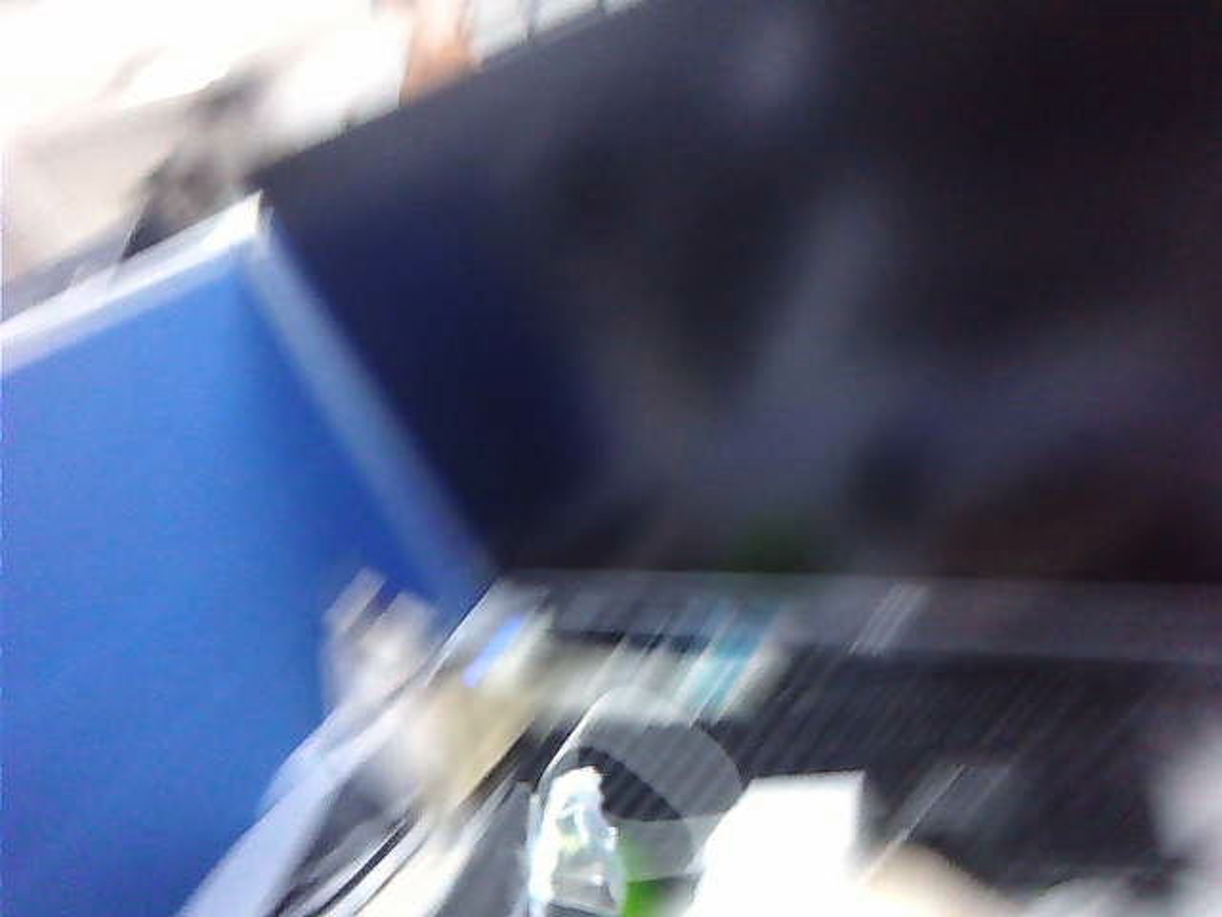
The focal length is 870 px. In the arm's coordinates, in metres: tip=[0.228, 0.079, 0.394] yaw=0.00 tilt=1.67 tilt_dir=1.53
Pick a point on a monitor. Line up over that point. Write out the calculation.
Monitor: at (800, 285)
Going straight down, the gripper lands: below the image
Offset right in the image ~ 0.066 m
Offset up in the image ~ 0.311 m
Image right, in the arm's axes = (cos(yaw), sin(yaw)) = (cos(0.00), sin(0.00)) = (1.000, 0.000)
Image up, in the arm's axes = (-sin(yaw), cos(yaw)) = (0.000, 1.000)
Move = offset right * image right + offset up * image up = 0.066 * (1.000, 0.000) + 0.311 * (0.000, 1.000) = (0.066, 0.311) m
New position = tip + move = (0.228, 0.079) + (0.066, 0.311) = (0.294, 0.390) m
Distance to move = sqrt(0.066**2 + 0.311**2) = 0.318 m
Lined up before the move (within 0.02 m)? 0.318 >= 0.02, so no
